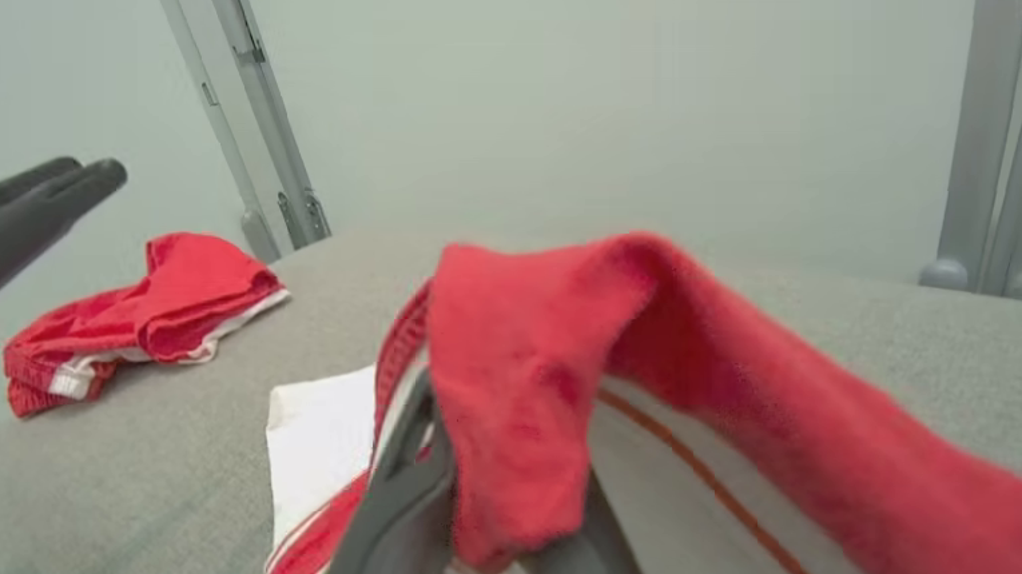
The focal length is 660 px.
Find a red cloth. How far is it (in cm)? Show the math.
Position in the image: (158, 321)
Opposite edges: (16, 413), (244, 254)
Size in pixels = √((244 − 16)² + (413 − 254)²) = 278 px
Real size ≈ 19.1 cm
Distance = focal length × real size ÷ size in pixels = 660 × 19.1 ÷ 278 = 45.3 cm
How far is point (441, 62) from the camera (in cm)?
85.8
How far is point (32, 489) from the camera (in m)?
0.38
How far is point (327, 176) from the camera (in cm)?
114.7
